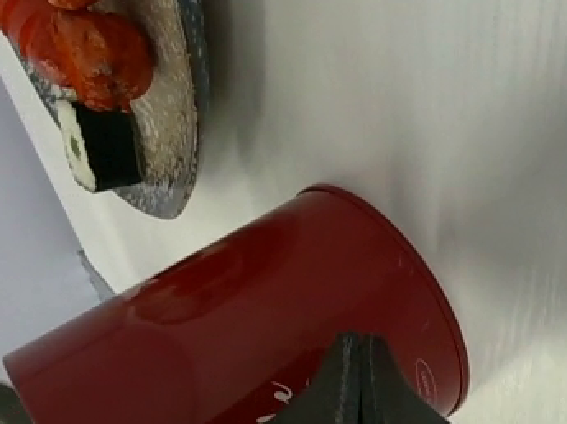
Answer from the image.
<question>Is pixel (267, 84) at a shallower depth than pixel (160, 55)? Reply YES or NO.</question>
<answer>YES</answer>
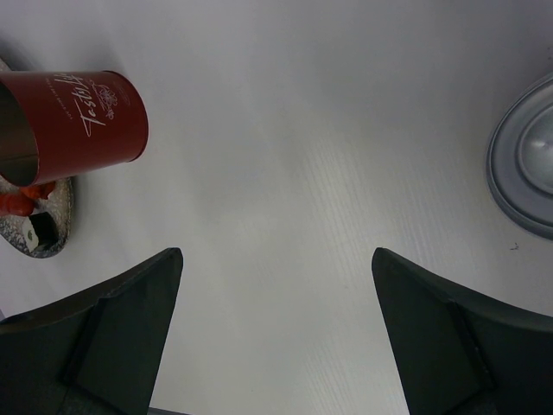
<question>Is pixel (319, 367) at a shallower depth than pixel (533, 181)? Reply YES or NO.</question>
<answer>NO</answer>
